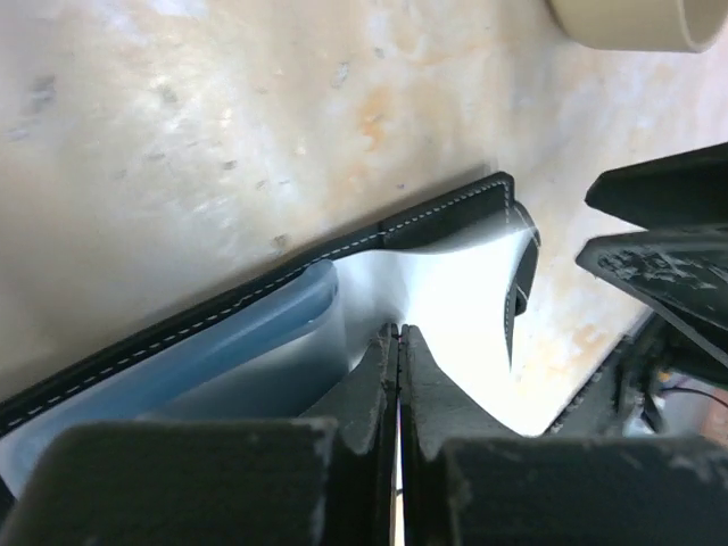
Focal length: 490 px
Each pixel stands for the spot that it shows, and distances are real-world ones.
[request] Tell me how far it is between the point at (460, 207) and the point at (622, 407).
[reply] 28.6 centimeters
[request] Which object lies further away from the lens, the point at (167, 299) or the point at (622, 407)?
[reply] the point at (622, 407)
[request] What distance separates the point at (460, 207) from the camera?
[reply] 15.2 centimeters
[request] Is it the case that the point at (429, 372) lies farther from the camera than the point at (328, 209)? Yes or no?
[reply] no
